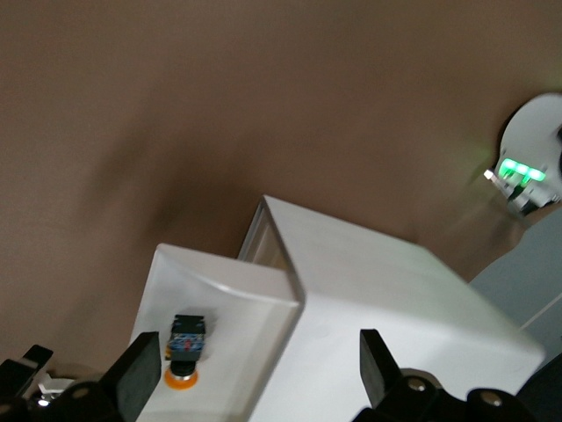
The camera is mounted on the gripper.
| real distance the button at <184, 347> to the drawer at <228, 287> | 10.4 cm. |
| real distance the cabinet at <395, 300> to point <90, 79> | 48.0 cm. |
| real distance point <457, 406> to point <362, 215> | 53.9 cm. |
